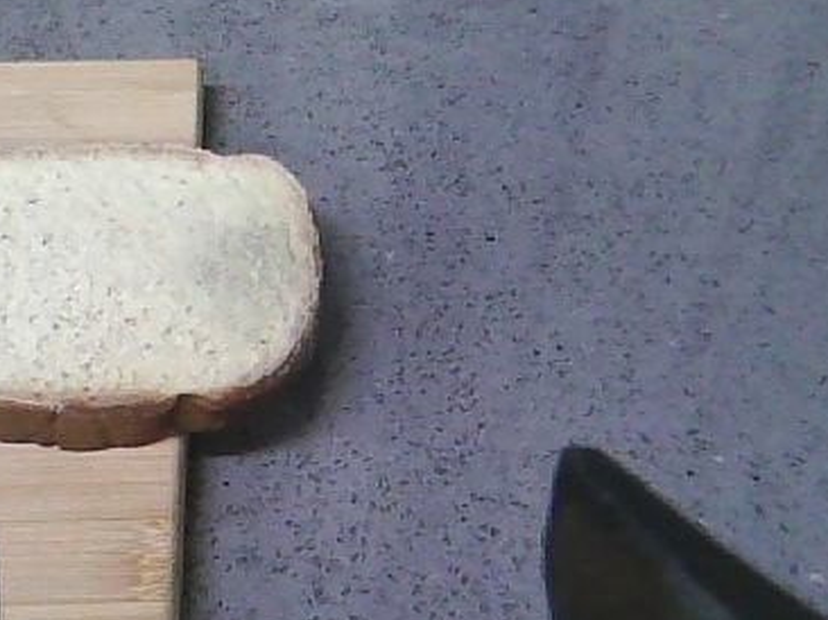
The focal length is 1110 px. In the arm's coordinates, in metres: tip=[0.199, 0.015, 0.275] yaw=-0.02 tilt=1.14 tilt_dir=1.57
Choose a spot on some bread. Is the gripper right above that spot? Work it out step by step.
Bread: pixel (87, 297)
Where the gripper would land: below the image
Error right in the image ≈ -0.062 m
Error up in the image ≈ 0.161 m
Image right, in the arm's axes = (cos(yaw), sin(yaw)) = (cos(-0.02), sin(-0.02)) = (1.000, -0.020)
Image up, in the arm's axes = (-sin(yaw), cos(yaw)) = (0.020, 1.000)
Move = error right × image right + error up × image up = -0.062 × (1.000, -0.020) + 0.161 × (0.020, 1.000) = (-0.059, 0.162) m
New position = tip + move = (0.199, 0.015) + (-0.059, 0.162) = (0.140, 0.177) m
Length of the move = √((-0.059)² + 0.162²) = 0.172 m
Lined up (within 0.02 m)? 0.172 ≥ 0.02, so no
